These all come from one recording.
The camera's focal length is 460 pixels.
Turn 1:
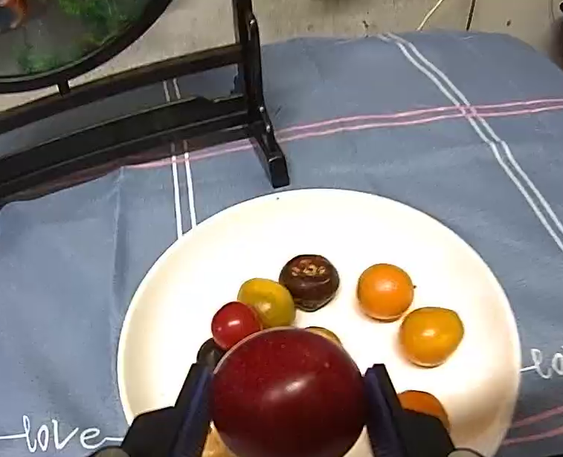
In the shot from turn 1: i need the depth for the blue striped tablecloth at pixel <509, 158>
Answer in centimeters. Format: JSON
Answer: {"value_cm": 40.8}
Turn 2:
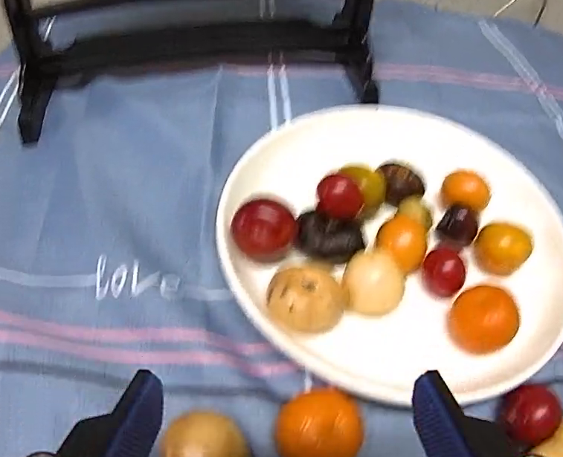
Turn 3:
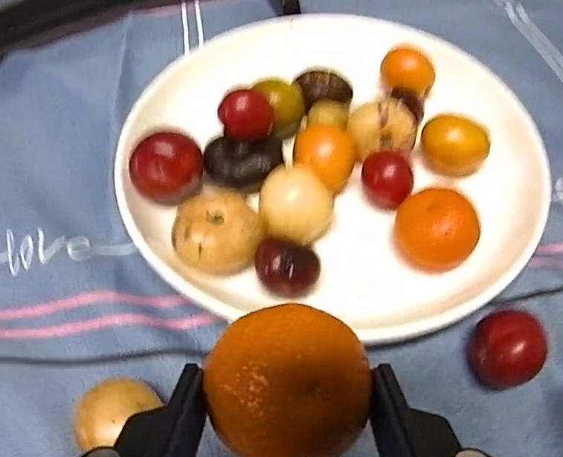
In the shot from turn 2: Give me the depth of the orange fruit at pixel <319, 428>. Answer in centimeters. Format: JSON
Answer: {"value_cm": 20.6}
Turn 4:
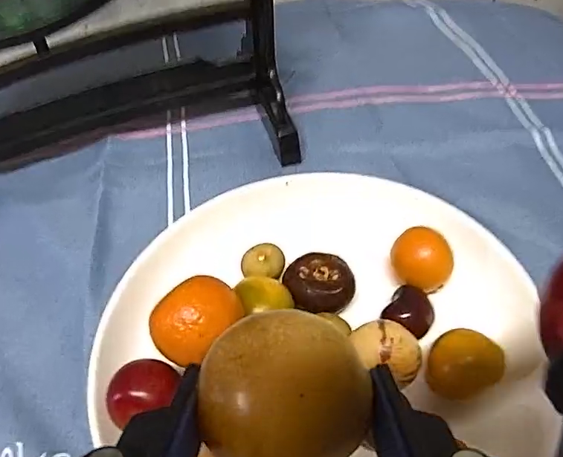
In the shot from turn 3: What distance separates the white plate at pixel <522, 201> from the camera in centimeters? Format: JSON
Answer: {"value_cm": 23.5}
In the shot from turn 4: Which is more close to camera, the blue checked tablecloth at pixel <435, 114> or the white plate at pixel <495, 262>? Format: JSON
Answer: {"value": "white plate"}
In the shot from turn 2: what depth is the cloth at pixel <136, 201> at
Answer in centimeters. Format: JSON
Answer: {"value_cm": 33.6}
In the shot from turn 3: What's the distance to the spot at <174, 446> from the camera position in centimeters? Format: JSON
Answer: {"value_cm": 8.3}
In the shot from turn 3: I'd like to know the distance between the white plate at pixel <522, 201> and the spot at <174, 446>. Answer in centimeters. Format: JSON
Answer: {"value_cm": 22.9}
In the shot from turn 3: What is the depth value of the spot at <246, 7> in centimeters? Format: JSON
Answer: {"value_cm": 40.7}
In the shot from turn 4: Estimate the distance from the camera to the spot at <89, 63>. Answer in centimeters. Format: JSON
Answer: {"value_cm": 45.8}
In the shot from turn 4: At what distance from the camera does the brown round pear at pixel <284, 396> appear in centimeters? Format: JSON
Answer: {"value_cm": 9.6}
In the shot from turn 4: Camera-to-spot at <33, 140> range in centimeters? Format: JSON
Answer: {"value_cm": 34.8}
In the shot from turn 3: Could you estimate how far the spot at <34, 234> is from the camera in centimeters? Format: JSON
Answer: {"value_cm": 25.5}
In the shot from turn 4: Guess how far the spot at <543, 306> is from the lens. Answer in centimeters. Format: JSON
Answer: {"value_cm": 9.6}
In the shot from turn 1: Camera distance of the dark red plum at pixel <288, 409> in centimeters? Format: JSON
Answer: {"value_cm": 9.7}
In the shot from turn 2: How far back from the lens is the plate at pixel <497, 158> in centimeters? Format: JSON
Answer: {"value_cm": 35.1}
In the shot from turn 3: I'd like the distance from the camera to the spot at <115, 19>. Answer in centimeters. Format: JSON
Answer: {"value_cm": 40.2}
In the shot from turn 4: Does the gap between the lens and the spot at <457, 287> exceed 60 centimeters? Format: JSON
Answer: {"value": false}
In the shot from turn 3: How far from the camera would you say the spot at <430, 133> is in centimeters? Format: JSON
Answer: {"value_cm": 25.3}
